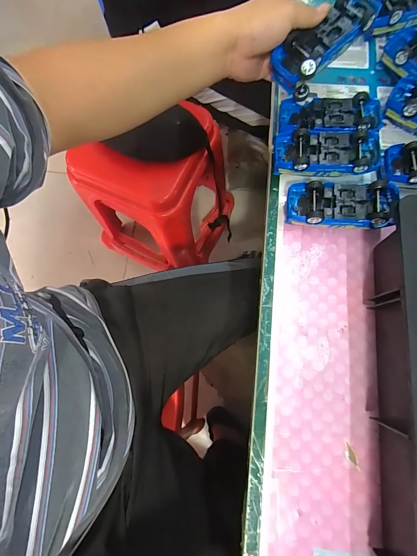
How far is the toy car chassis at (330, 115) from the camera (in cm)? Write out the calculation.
Endpoints: (278, 113), (381, 110)
Real size ≈ 14.3 cm
Apparent size = sqrt((381 - 278)^2 + (113 - 110)^2) = 103 px
Focal length ≈ 280 px
Distance = focal length * real size / apparent size = 280 * 14.3 / 103 = 38.9 cm
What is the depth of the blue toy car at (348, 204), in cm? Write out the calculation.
Endpoints: (285, 204), (397, 205)
Real size ≈ 14.5 cm
Apparent size = sqrt((397 - 285)^2 + (205 - 204)^2) = 112 px
Distance = focal length * real size / apparent size = 280 * 14.5 / 112 = 36.2 cm
